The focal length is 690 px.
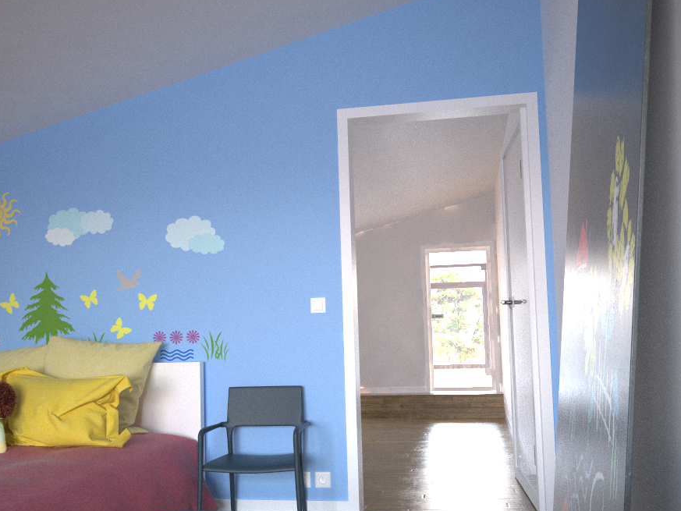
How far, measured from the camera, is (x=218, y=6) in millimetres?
3256

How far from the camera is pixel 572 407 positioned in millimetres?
1865

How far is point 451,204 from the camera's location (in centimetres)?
991

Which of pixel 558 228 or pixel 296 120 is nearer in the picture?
pixel 558 228

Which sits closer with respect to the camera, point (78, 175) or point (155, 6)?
point (155, 6)

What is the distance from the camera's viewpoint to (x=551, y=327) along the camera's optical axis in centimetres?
341

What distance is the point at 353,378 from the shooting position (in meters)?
3.55

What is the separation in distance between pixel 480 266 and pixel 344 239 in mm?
6638

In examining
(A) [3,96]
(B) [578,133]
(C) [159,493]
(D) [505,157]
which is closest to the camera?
(B) [578,133]

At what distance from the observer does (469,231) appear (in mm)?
9992

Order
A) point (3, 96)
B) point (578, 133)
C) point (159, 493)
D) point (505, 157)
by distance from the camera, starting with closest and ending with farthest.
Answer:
point (578, 133) → point (159, 493) → point (3, 96) → point (505, 157)

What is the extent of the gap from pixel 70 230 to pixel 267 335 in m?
1.31

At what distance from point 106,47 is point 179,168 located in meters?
0.76

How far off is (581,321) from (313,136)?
7.34ft

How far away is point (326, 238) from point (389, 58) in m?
1.01

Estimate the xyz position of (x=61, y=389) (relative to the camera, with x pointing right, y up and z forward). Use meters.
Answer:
(-1.28, -0.61, 3.14)

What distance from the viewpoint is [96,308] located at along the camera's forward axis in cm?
387

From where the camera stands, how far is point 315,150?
147 inches

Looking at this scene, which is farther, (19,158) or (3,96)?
(19,158)

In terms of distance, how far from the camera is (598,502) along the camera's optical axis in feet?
4.69

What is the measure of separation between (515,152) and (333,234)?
115 centimetres

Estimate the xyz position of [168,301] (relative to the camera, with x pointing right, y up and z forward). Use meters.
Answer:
(-0.95, -0.25, 3.79)

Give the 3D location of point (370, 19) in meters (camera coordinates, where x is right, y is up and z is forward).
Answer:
(0.16, 1.26, 3.74)
